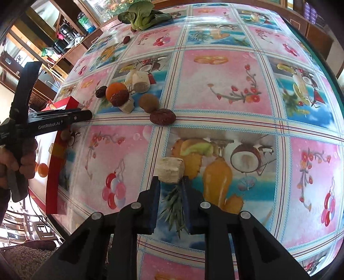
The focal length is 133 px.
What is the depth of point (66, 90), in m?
0.302
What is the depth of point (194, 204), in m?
0.079
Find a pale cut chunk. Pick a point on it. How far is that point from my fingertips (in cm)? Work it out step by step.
Where the fingertips would meet: at (171, 182), depth ~ 12.9 cm
Pale cut chunk: at (170, 170), depth ~ 11.5 cm
Forward = object depth - fingertip depth = 11.5 - 12.9 = -1.4 cm
Right of the fingertips ~ -0.1 cm
Down from the fingertips ~ -1.5 cm
Straight-line distance = sqrt(forward**2 + right**2 + down**2) = sqrt((-1.4)**2 + (-0.1)**2 + (-1.5)**2) = 2.1 cm
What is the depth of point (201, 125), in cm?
14.1
